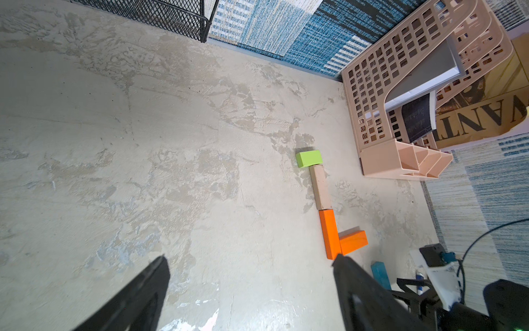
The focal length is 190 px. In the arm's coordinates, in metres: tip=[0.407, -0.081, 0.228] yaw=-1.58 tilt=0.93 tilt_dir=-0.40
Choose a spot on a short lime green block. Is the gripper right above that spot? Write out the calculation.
Short lime green block: at (309, 157)
Going straight down, the gripper lands at: (193, 248)
Error right in the picture ≈ 0.218 m
Error up in the picture ≈ 0.162 m
Picture right, in the arm's axes = (cos(yaw), sin(yaw)) = (cos(-1.58), sin(-1.58)) = (-0.009, -1.000)
Picture up, in the arm's axes = (-sin(yaw), cos(yaw)) = (1.000, -0.009)
Move = error right × picture right + error up × picture up = 0.218 × (-0.009, -1.000) + 0.162 × (1.000, -0.009) = (0.160, -0.219) m
Target = tip + move = (0.407, -0.081) + (0.160, -0.219) = (0.567, -0.300) m
Length of the move = √(0.160² + (-0.219)²) = 0.271 m
Lined up (within 0.02 m)? 0.271 ≥ 0.02, so no
